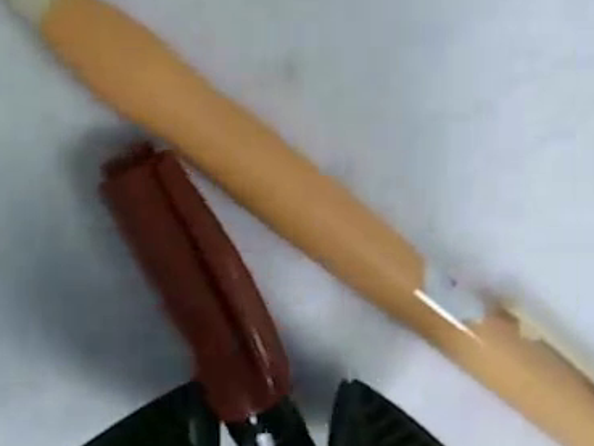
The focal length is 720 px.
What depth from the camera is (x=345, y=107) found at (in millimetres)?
123

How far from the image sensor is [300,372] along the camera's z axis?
0.462ft

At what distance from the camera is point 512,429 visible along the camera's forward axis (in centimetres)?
16.0

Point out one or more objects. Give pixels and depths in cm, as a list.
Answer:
- pen (292, 198): 12.0 cm
- marker (200, 280): 11.9 cm

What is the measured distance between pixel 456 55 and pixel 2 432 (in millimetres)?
103

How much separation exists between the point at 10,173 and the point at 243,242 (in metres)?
0.04

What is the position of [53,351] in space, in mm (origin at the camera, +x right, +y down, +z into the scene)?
(-43, 23, 125)

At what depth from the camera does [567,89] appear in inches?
5.22

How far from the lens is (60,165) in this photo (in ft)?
0.37

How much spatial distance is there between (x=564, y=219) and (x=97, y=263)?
0.09 meters

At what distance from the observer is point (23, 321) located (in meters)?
0.12

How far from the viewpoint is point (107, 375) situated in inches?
5.13

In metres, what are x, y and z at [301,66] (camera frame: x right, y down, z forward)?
(0.001, -0.025, 0.118)

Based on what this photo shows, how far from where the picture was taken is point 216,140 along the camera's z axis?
0.373 feet

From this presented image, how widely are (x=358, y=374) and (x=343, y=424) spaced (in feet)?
0.08
